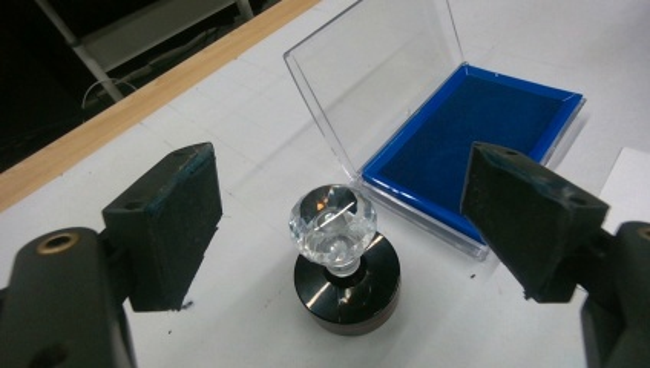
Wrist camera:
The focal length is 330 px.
The distance from the stamp at 342,253 to point 425,333 is 7.0 centimeters.
From the camera's viewpoint, the closer of the stamp at 342,253 and point 16,140 is the stamp at 342,253.
As for point 497,275 and point 540,37, the farther away is point 540,37.
